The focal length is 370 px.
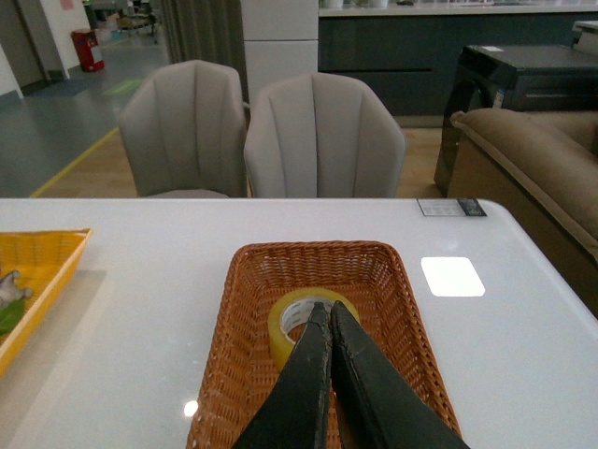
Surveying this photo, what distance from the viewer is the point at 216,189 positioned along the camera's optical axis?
4.831ft

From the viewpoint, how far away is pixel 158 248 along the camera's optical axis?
2.245 feet

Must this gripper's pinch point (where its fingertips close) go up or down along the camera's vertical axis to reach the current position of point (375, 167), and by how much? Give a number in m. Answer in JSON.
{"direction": "up", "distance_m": 0.195}

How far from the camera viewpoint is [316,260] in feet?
1.87

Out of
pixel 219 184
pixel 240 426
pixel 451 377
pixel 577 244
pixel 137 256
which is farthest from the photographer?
pixel 219 184

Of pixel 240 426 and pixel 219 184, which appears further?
pixel 219 184

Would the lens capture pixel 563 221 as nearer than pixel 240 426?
No

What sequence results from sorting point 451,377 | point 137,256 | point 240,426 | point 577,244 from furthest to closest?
point 577,244
point 137,256
point 451,377
point 240,426

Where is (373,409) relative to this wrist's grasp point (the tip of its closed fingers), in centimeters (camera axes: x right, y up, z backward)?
(0.5, -0.8, 3.7)

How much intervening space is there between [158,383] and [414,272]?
420mm

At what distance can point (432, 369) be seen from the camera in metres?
0.39

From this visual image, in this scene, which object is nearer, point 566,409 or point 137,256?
point 566,409

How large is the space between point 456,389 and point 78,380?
1.538 ft

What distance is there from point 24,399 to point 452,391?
514 millimetres

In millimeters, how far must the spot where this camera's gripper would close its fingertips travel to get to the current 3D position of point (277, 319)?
359

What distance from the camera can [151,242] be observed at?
698 millimetres

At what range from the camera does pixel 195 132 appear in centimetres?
140.3

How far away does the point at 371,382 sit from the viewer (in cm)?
6.9

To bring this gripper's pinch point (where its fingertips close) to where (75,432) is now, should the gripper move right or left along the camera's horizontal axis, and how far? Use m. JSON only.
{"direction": "left", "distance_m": 0.257}

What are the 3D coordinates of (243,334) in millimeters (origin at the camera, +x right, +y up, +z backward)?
(-70, -134, -471)

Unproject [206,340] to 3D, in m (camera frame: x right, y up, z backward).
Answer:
(-0.126, -0.152, -0.507)

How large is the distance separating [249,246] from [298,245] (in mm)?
74

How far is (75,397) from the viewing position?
0.45 meters

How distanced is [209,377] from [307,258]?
24.1 centimetres

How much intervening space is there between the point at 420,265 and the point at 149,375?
1.482ft

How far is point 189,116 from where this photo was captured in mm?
1378

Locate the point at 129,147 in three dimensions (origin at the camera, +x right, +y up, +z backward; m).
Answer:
(-0.619, 0.297, -1.352)
